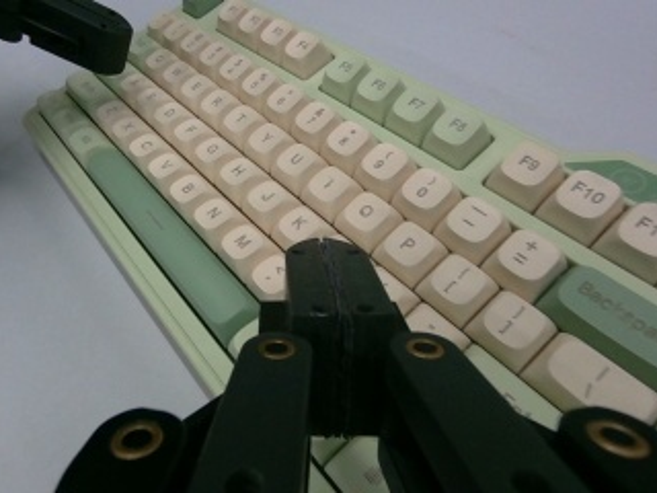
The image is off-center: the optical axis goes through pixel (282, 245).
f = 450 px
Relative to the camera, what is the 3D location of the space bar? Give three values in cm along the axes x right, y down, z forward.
(-2.2, 1.7, 15.1)
